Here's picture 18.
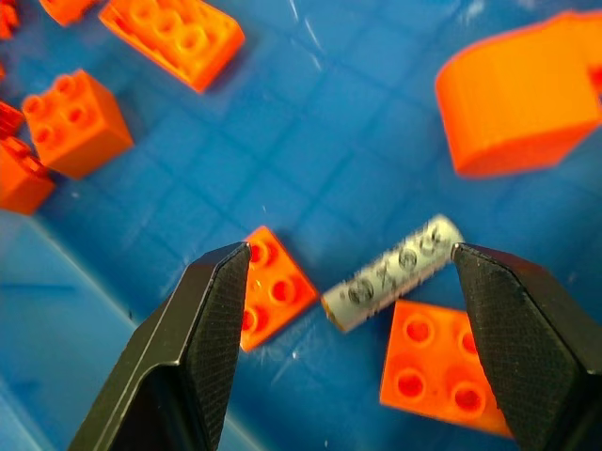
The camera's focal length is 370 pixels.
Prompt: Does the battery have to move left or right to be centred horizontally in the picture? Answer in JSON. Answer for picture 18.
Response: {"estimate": "left"}

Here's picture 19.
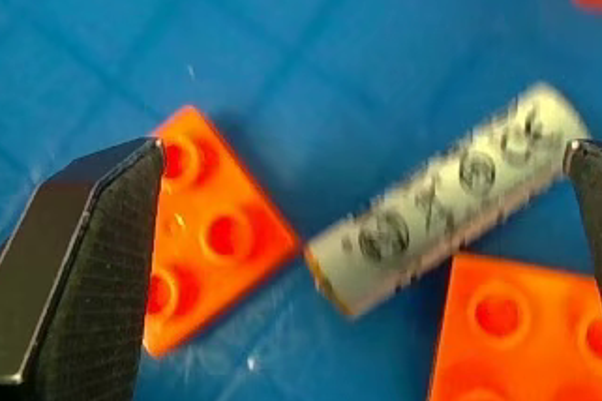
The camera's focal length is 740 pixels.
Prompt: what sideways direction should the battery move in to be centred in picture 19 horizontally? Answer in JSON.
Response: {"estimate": "left"}

